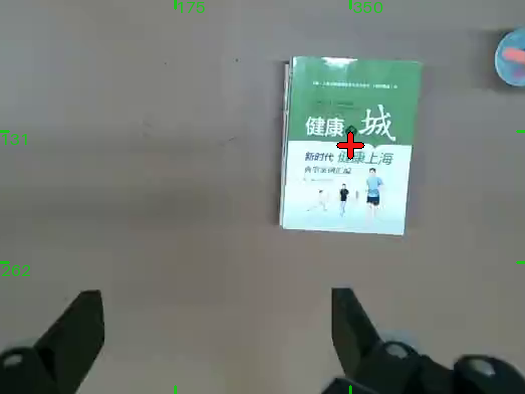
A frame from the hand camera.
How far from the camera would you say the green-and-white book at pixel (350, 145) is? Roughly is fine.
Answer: about 535 mm
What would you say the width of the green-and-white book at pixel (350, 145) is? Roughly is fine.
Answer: about 180 mm
